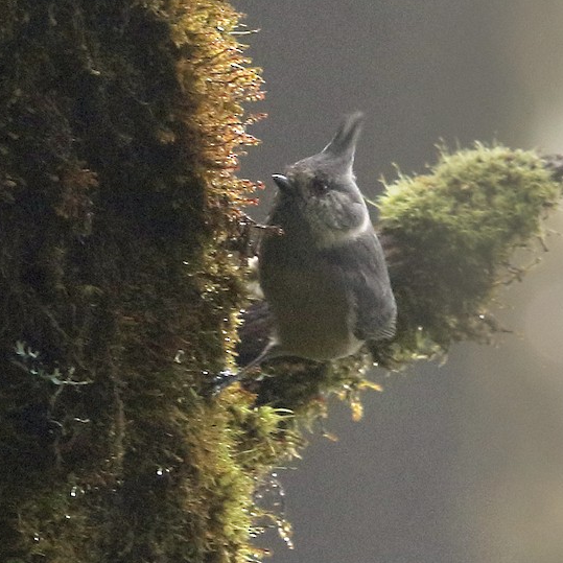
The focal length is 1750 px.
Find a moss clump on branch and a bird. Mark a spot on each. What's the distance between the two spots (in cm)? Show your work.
Moss clump on branch: pixel (427, 278), depth ≈ 66.7 cm
Bird: pixel (321, 261), depth ≈ 59.0 cm
Offset across the image ≈ 5.2 cm
Depth offset = 66.7 - 59.0 = 7.7 cm
Total distance = sqrt(offset across the image^2 + depth offset^2) = sqrt(5.2^2 + 7.7^2) = 9.3 cm
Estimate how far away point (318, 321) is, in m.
0.59
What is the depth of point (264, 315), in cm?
60.0
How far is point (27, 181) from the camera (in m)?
0.44
